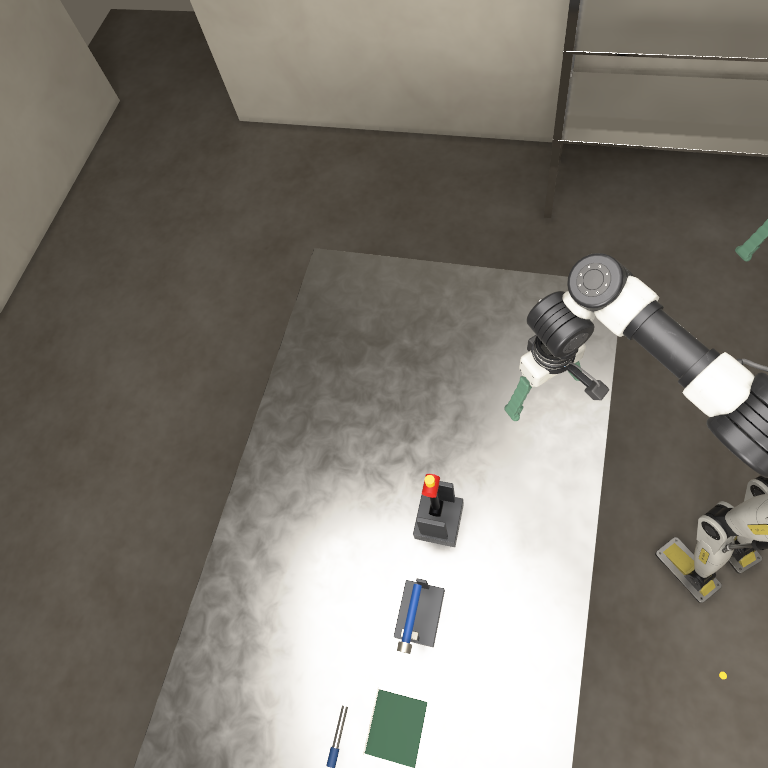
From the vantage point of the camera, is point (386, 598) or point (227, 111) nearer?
point (386, 598)

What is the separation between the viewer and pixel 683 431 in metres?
2.639

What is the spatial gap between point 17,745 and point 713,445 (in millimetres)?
2898

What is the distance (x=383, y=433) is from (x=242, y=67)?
251.2 centimetres

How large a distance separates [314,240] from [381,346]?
4.944 feet

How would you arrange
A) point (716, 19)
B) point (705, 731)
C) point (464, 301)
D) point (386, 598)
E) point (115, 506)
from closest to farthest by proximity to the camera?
point (386, 598) < point (464, 301) < point (705, 731) < point (716, 19) < point (115, 506)

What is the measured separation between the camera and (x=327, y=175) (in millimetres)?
3526

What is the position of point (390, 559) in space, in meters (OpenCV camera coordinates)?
(0.017, 0.459, 1.716)

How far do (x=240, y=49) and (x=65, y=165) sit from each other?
1.206 meters

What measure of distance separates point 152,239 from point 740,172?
2981mm

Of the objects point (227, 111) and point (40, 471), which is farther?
point (227, 111)

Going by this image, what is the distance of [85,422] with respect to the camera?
3041 mm

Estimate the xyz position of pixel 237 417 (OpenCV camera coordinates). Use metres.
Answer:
(-0.657, 0.150, 2.944)

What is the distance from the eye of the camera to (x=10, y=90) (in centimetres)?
325.4

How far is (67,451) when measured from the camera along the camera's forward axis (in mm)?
2985

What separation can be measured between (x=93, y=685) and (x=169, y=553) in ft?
1.786

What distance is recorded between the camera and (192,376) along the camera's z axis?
10.084 ft

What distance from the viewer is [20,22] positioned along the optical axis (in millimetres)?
3249

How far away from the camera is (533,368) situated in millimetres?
1037

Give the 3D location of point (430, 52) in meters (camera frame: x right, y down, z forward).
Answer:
(0.220, -1.570, 3.108)

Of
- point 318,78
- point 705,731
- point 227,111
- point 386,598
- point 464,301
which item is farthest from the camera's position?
point 227,111

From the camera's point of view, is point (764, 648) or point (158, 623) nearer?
point (764, 648)

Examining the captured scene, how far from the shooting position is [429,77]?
10.611 ft
